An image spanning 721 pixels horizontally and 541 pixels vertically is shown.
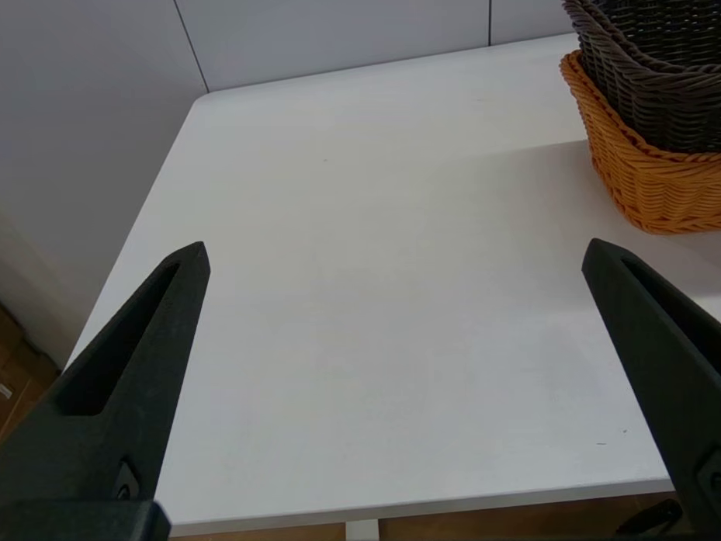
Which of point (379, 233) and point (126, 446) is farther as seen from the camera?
point (379, 233)

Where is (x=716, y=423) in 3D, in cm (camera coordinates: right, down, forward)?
(5.5, 2.3, 7.5)

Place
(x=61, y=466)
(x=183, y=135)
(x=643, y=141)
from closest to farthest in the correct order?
(x=61, y=466), (x=643, y=141), (x=183, y=135)

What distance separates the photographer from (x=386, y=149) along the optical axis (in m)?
0.521

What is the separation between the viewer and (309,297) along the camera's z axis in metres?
0.387

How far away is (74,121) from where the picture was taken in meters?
0.696

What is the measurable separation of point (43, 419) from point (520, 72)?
639 millimetres

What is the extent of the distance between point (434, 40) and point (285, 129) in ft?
0.789

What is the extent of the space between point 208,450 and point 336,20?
0.540 metres

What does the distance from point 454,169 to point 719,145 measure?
212 mm

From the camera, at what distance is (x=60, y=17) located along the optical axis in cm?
60.3

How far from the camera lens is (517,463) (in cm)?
27.3

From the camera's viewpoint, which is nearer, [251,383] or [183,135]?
[251,383]

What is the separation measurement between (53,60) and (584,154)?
25.31 inches

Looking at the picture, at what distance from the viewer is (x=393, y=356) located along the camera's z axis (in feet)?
1.104

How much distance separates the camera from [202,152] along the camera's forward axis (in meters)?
0.570

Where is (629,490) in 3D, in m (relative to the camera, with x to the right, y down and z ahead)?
(0.141, 0.116, 0.258)

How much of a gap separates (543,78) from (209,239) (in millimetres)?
425

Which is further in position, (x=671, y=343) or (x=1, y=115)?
(x=1, y=115)

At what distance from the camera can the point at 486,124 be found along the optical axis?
1.739 feet

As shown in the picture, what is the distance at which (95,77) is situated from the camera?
0.655 meters

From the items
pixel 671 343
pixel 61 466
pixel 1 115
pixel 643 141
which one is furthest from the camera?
pixel 1 115

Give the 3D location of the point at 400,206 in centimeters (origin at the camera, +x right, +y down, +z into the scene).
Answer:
(3.6, -5.7, 45.1)
